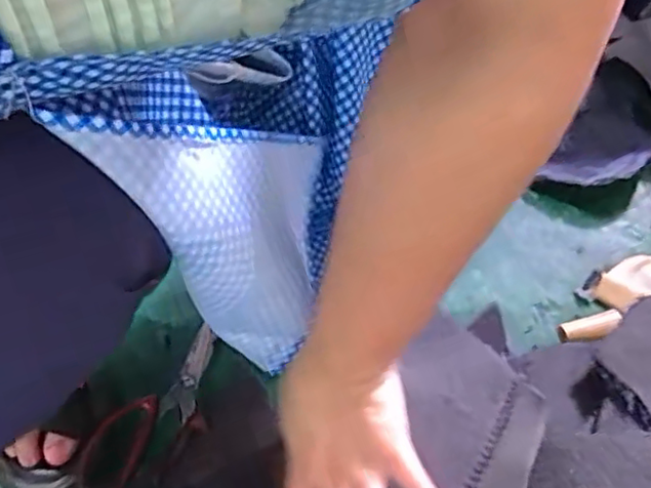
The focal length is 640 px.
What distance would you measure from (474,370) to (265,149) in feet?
0.770

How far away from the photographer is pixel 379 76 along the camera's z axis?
1.003 ft

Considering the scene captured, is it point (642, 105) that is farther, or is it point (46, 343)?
point (642, 105)

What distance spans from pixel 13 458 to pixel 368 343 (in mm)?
333

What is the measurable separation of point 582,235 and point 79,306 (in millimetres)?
553

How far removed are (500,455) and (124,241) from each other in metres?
0.286

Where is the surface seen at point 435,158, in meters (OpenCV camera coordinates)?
(0.050, -0.040, 0.296)

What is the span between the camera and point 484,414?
0.445m

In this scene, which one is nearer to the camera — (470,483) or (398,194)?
(398,194)

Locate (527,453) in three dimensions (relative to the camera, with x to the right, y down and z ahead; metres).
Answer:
(0.128, 0.133, 0.420)

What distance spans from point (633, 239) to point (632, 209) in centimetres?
7.3

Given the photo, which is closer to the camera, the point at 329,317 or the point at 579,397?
the point at 329,317

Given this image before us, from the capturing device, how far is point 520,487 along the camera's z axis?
40.9 centimetres

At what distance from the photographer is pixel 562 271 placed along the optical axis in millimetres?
656

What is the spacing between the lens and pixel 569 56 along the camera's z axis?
264mm

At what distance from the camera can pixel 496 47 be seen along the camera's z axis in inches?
10.39

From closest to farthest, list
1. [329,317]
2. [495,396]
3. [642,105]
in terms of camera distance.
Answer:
[329,317]
[495,396]
[642,105]

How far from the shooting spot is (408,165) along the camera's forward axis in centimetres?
30.7

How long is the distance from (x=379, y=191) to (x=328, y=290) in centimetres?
8.0

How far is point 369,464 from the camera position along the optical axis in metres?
0.389

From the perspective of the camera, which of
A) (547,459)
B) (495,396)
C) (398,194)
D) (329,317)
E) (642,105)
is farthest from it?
(642,105)

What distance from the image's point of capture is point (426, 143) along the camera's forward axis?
0.297m

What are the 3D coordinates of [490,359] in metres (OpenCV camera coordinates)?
(0.119, 0.083, 0.475)
